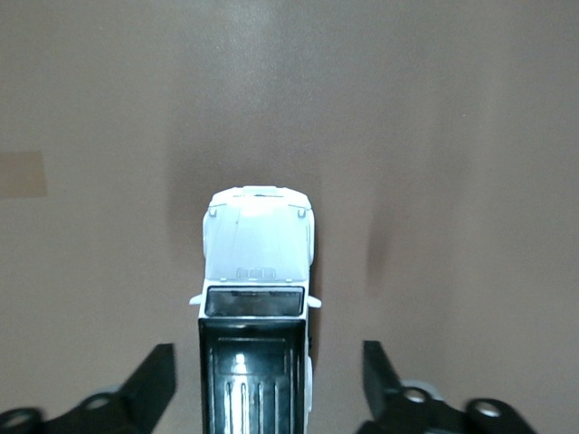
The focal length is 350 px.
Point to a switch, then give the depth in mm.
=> I can't spot any switch.
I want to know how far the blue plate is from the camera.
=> No blue plate in view, so I can't say.
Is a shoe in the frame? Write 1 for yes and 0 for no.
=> 0
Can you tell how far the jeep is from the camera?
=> 141 millimetres
